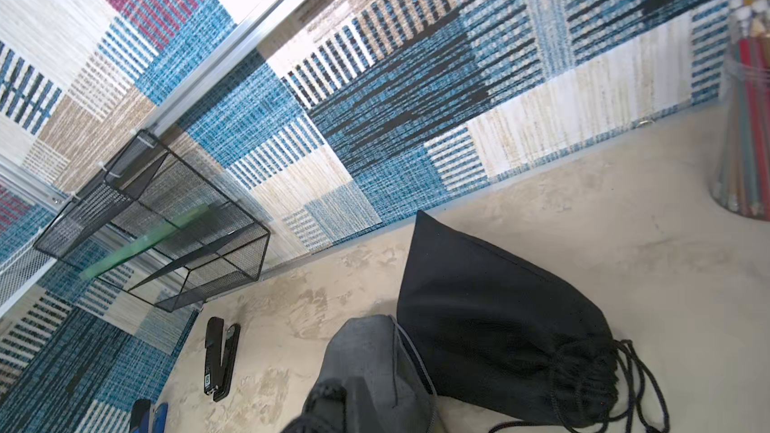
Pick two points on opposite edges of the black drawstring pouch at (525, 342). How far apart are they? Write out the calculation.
Real size ≈ 14.7 cm
Edge pixels: (465, 401), (578, 291)
Size in the image = √((578 − 465)² + (401 − 291)²) = 158 px
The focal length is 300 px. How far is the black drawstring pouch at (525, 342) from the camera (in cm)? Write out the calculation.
Depth = focal length × real size ÷ size in the image = 300 × 14.7 ÷ 158 = 27.9 cm
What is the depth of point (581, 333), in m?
0.255
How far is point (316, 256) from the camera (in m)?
0.693
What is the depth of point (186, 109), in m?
0.487
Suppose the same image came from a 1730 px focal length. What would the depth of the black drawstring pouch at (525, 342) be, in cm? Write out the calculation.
Depth = focal length × real size ÷ size in the image = 1730 × 14.7 ÷ 158 = 161.0 cm
